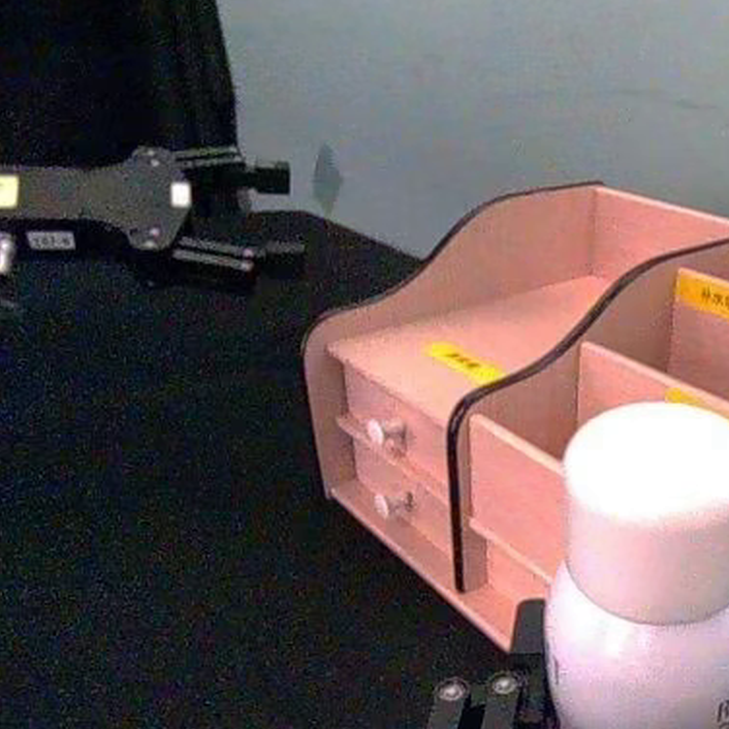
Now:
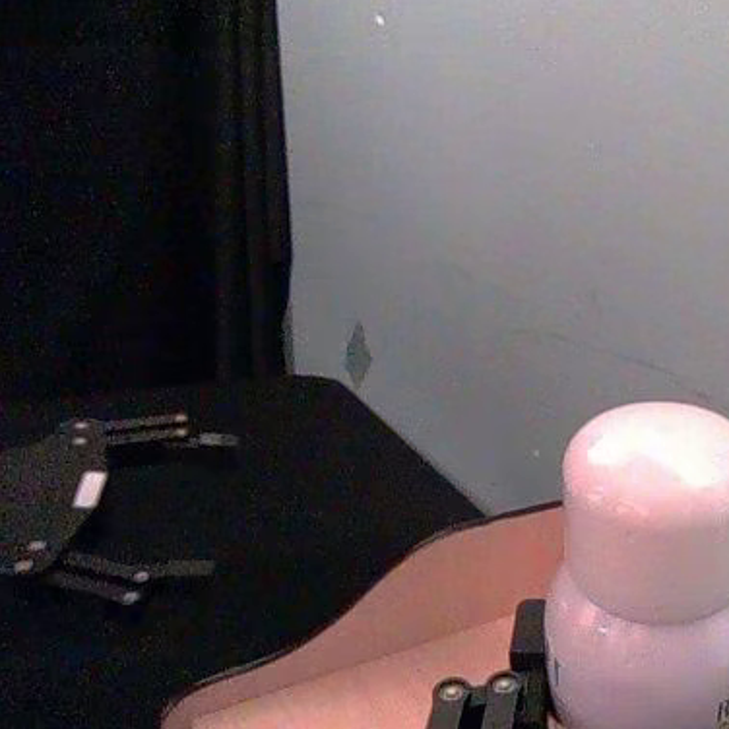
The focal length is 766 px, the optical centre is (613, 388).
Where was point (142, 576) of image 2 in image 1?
[249, 254]
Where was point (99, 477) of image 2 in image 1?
[185, 188]
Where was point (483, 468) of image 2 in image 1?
hidden
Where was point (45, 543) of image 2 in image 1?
[160, 230]
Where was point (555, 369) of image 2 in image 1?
[540, 124]
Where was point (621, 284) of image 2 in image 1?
[598, 22]
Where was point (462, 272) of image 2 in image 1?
[433, 58]
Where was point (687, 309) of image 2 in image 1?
[663, 27]
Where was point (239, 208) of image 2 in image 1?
[174, 47]
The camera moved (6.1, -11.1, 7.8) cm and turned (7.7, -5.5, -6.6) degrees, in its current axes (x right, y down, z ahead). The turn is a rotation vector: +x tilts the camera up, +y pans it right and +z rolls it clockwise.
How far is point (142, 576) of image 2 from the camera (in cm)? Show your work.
In image 1: (249, 254)
Lens distortion: small
With the camera's turn undone = (249, 254) rotated by (-7.7, 5.5, 6.6) degrees = (352, 327)
Parallax in y = 327 - 576 = -249 px
Pixels from centre = 327 - 388 = -61 px
Depth = (focal length · move down - pixels from centre · move ahead) / parallax = (766 · (-11.1) - (-61) · 7.8) / (-249) = (-8502.6 - (-475.8)) / (-249) = -8026.8 / (-249) = 32.2 cm
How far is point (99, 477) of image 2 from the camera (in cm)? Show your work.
In image 1: (185, 188)
Lens distortion: small
With the camera's turn undone = (185, 188) rotated by (-7.7, 5.5, 6.6) degrees = (305, 261)
Parallax in y = 261 - 477 = -216 px
Pixels from centre = 261 - 388 = -127 px
Depth = (focal length · move down - pixels from centre · move ahead) / parallax = (766 · (-11.1) - (-127) · 7.8) / (-216) = (-8502.6 - (-990.6)) / (-216) = -7512 / (-216) = 34.8 cm
